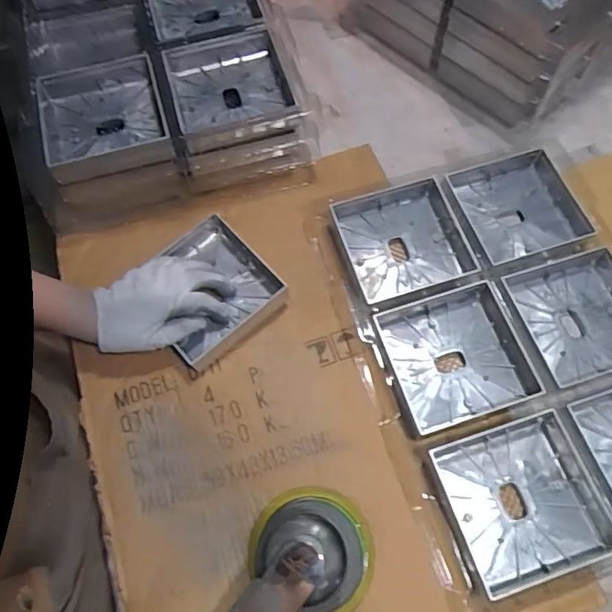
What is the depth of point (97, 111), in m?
0.592
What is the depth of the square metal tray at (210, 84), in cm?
62.5
